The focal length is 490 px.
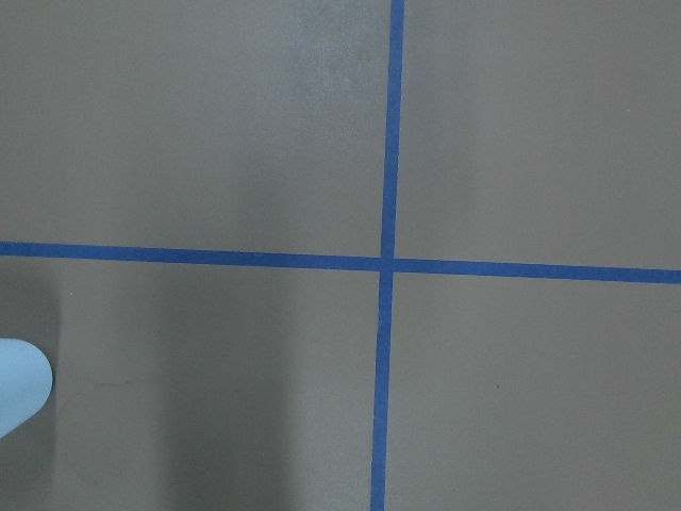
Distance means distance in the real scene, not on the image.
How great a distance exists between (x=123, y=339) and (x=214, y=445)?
3.95 inches

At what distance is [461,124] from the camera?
369 millimetres

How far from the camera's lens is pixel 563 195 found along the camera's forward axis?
14.50 inches

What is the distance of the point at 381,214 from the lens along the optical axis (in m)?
0.36

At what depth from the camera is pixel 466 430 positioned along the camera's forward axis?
356 millimetres

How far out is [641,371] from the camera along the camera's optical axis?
1.189 ft

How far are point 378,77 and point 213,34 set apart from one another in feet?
0.42

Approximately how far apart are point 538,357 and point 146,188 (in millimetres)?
314

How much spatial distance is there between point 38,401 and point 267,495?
6.68 inches

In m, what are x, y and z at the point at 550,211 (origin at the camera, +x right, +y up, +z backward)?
(0.157, 0.032, -0.367)

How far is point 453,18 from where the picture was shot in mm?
373

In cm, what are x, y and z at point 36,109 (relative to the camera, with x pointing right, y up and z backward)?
(-22.5, 10.7, -36.2)

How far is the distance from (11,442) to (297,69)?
1.114 feet

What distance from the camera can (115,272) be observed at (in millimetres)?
356

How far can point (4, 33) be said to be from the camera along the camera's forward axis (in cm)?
36.5

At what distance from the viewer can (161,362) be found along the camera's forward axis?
354mm

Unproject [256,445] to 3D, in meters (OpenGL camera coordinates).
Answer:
(-0.060, -0.138, -0.352)

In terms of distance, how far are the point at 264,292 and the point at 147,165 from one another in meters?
0.13

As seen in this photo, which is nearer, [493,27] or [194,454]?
[194,454]
